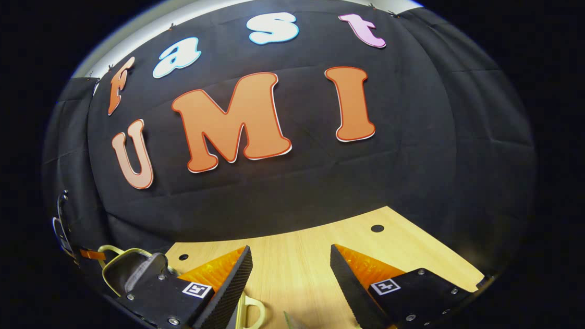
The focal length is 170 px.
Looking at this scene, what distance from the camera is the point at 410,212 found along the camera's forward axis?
2.180 ft

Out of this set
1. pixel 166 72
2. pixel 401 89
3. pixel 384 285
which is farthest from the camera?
pixel 401 89

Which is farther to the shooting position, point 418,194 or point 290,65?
point 418,194

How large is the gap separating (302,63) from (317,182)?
17.87 inches

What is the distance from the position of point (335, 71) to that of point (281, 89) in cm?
19.4

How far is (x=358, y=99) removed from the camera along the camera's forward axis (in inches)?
19.44

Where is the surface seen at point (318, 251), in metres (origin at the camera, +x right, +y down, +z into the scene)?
(0.095, 0.336, 0.501)

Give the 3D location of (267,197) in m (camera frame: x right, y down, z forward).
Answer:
(-0.087, 0.128, 0.562)

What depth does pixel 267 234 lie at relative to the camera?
2.027 ft

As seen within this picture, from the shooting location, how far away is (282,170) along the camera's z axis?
537 mm

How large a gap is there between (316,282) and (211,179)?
492 mm

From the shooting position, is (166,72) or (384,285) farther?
(166,72)

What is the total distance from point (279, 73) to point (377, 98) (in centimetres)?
34.8

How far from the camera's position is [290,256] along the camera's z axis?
493 millimetres

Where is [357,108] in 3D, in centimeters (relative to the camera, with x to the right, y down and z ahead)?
(21.7, -21.4, 50.3)

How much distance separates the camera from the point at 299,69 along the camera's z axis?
1.449ft

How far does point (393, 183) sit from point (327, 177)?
32.7cm

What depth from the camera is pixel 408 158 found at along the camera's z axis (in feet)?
1.953

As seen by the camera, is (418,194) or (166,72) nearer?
(166,72)

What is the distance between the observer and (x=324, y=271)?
396 millimetres

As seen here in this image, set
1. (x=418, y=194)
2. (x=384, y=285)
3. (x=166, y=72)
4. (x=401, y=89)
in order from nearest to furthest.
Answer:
(x=384, y=285)
(x=166, y=72)
(x=401, y=89)
(x=418, y=194)

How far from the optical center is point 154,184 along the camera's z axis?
0.471 m

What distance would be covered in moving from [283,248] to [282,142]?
1.405 ft
